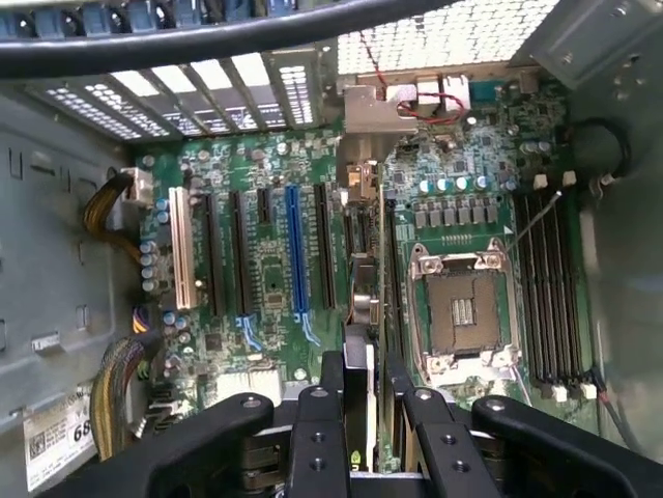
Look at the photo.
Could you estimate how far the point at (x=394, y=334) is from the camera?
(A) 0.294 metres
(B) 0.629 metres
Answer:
(A) 0.294 metres
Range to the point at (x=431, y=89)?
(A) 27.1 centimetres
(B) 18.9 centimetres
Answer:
(A) 27.1 centimetres
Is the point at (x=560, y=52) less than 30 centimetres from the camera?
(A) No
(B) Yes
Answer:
(B) Yes
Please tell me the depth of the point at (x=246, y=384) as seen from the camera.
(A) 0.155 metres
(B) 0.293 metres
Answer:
(B) 0.293 metres
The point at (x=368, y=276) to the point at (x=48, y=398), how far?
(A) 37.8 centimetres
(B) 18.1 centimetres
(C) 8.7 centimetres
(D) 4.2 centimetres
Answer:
(B) 18.1 centimetres
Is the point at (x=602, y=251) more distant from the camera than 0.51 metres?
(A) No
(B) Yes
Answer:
(A) No
